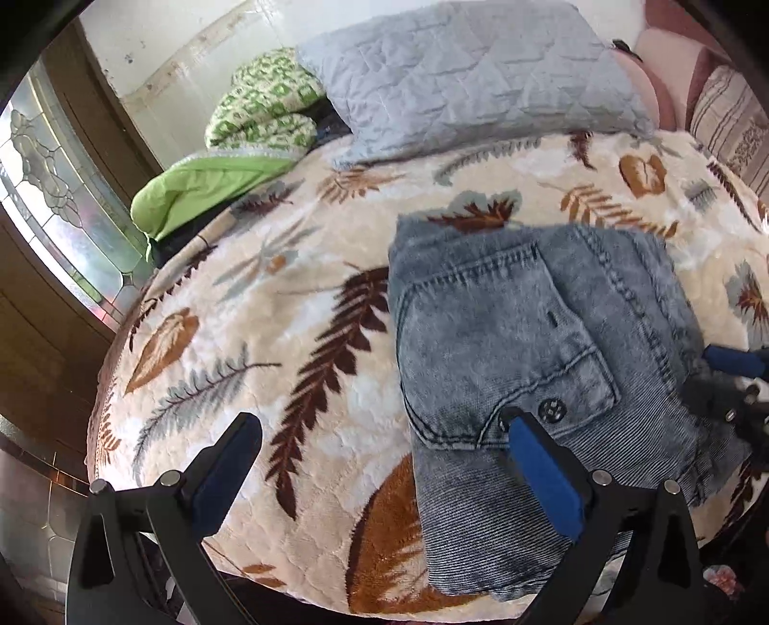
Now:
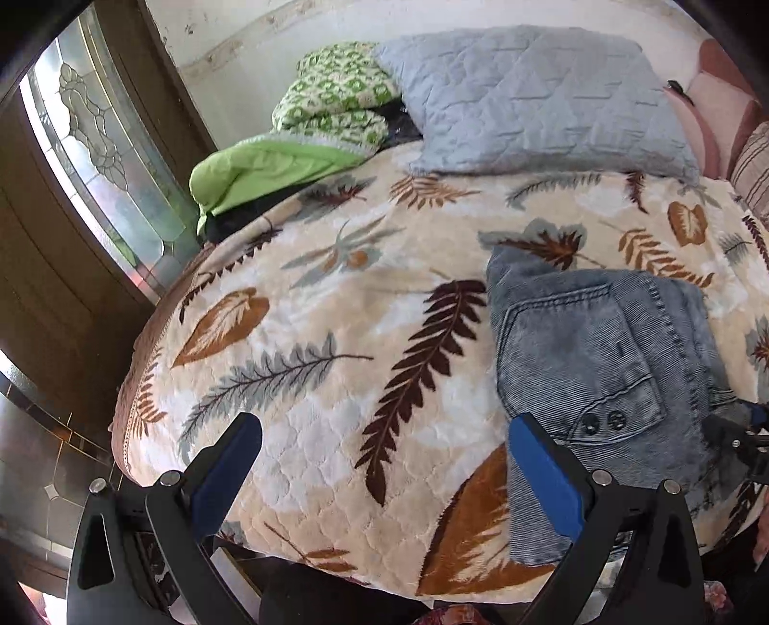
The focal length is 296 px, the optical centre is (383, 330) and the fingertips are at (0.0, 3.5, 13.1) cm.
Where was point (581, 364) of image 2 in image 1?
[500, 345]
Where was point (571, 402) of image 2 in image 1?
[480, 394]
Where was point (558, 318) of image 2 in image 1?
[467, 293]
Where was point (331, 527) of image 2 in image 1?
[254, 542]
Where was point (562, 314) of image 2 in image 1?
[473, 287]
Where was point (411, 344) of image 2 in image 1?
[318, 345]
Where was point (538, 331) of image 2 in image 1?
[438, 311]
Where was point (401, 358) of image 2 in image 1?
[306, 362]
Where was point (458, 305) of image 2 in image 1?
[369, 296]
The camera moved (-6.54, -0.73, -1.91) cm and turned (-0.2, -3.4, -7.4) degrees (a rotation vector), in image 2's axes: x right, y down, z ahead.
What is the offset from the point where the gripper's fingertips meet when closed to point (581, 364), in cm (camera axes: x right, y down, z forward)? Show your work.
In image 1: (500, 345)
Lens distortion: too large to triangulate
Depth by eye ~ 16.9 cm
Right of the camera ~ 13.6 cm
Down from the camera ~ 2.3 cm
From the fingertips = (right, down, depth) - fingertips = (13.6, 2.3, 16.9) - (0.0, 3.5, 13.1) = (13.6, -1.2, 3.8) cm
Is that point where the fingertips would close? no
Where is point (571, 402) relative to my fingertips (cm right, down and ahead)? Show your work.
In image 1: (480, 394)
Lens distortion: too large to triangulate
Depth by eye ~ 15.4 cm
Right of the camera ~ 11.8 cm
Down from the camera ~ 4.5 cm
From the fingertips = (right, down, depth) - fingertips = (11.8, 4.5, 15.4) - (0.0, 3.5, 13.1) = (11.8, 1.0, 2.3) cm
Is that point where the fingertips would close? no
